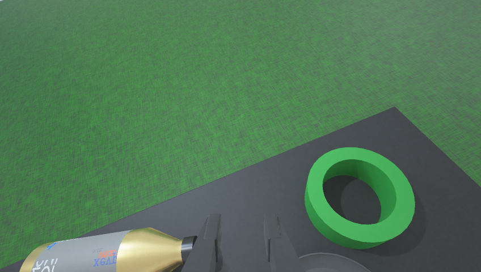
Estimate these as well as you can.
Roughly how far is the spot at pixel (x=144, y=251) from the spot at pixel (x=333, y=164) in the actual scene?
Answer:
~23.6 cm.
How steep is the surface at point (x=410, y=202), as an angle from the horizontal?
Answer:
~0 degrees.
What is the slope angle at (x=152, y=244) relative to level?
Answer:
~32 degrees.
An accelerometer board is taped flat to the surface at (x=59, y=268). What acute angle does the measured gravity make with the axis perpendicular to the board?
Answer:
~7 degrees.
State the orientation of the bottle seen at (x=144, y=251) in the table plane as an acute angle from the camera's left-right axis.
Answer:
~6 degrees.
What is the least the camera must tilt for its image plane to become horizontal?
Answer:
~35 degrees.
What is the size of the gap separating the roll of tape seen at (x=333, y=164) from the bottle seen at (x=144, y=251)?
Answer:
~13.9 cm.
